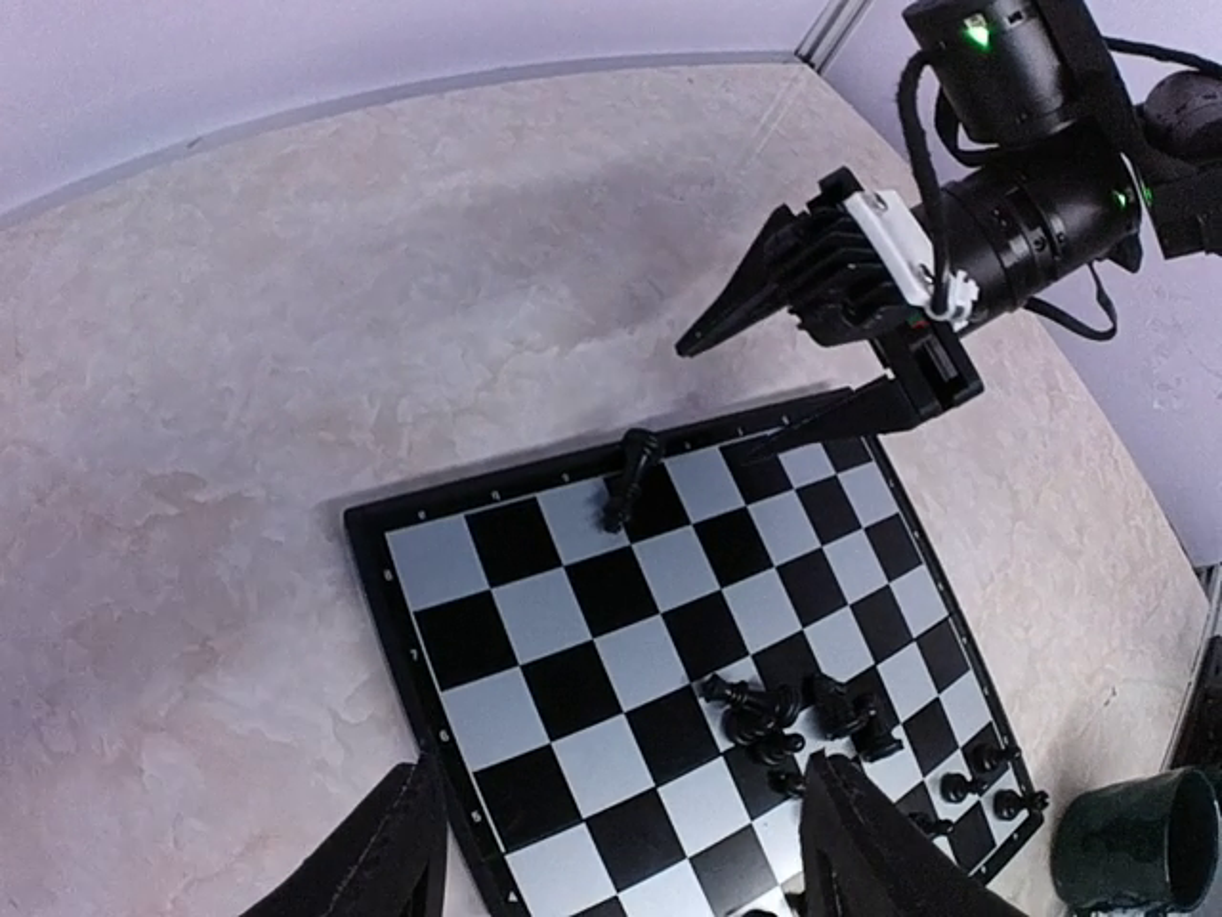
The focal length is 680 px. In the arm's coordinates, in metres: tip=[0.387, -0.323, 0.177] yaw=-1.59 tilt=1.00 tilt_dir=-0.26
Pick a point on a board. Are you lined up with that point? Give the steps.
Board: pixel (554, 644)
Where the gripper would land if it went straight down: (479, 795)
Error right in the picture ≈ 0.028 m
Error up in the picture ≈ 0.059 m
Picture right, in the arm's axes = (cos(yaw), sin(yaw)) = (cos(-1.59), sin(-1.59)) = (-0.019, -1.000)
Picture up, in the arm's axes = (-sin(yaw), cos(yaw)) = (1.000, -0.019)
Move = error right · picture right + error up · picture up = 0.028 · (-0.019, -1.000) + 0.059 · (1.000, -0.019) = (0.058, -0.029) m
Target = tip + move = (0.387, -0.323) + (0.058, -0.029) = (0.445, -0.352) m
Distance to move = √(0.058² + (-0.029)²) = 0.065 m
Lined up (within 0.02 m)? 0.065 ≥ 0.02, so no
